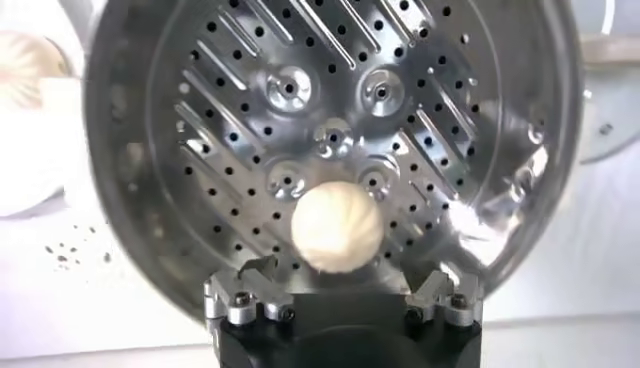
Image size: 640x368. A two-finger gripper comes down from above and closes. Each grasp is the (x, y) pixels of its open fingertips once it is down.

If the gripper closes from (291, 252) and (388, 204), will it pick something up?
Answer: Yes

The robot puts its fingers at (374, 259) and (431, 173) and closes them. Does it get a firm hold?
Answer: No

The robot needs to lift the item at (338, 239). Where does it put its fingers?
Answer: [[283, 237], [388, 207]]

